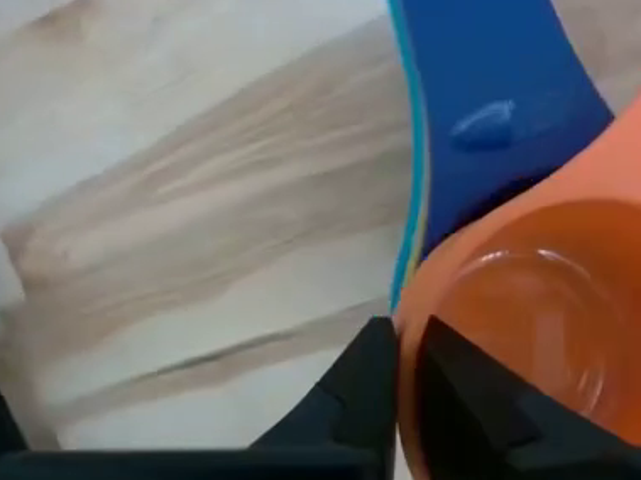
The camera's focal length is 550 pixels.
### Say the depth of the surface at (87, 240). Give it in metres.
approximately 0.218 m

### Can you tell if the surface at (242, 376) is more than 0.16 m away from the camera?
yes

### Determine whether the surface at (359, 217) is positioned at a distance of less than 0.096 m from the camera.
no

